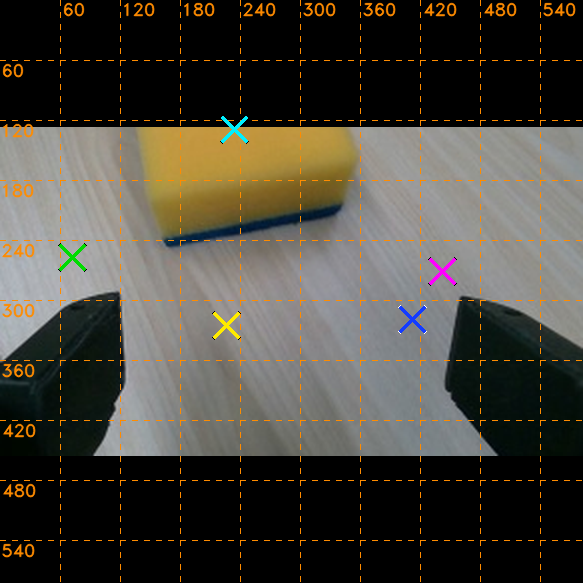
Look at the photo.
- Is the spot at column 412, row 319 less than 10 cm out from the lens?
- No
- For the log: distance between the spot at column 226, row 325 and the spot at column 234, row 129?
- Estimated: 6.6 cm.
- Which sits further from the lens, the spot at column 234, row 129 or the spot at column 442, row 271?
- Farther: the spot at column 442, row 271
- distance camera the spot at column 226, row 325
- Roughly 15.3 cm.
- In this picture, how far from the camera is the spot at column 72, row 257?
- 15.5 cm from the camera.
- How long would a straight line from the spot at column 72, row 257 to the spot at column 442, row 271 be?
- Approximately 13.8 cm.
